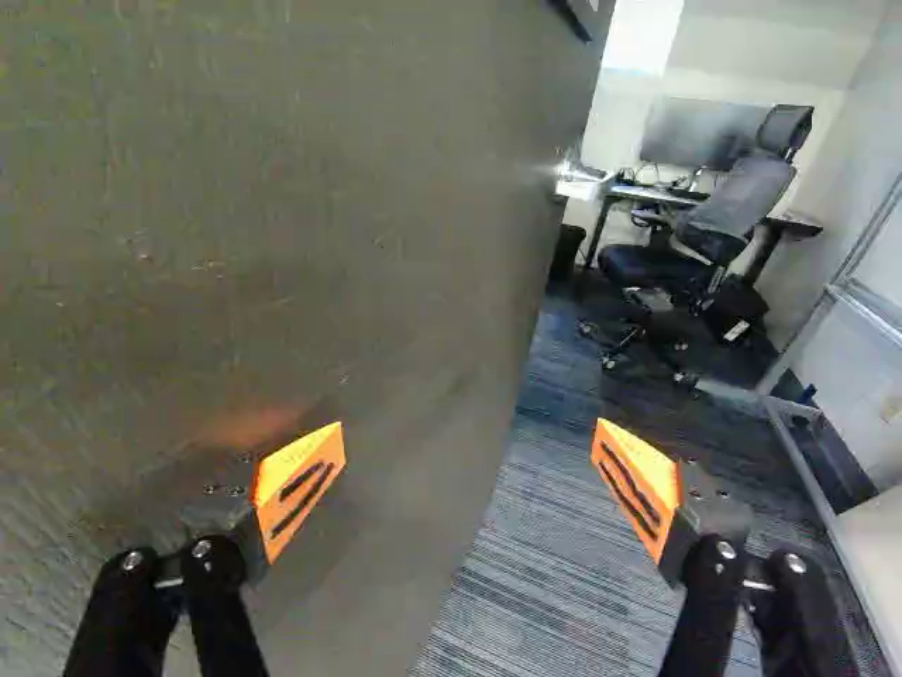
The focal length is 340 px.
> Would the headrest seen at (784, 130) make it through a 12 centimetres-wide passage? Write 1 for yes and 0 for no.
0
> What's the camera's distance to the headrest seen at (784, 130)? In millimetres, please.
1332
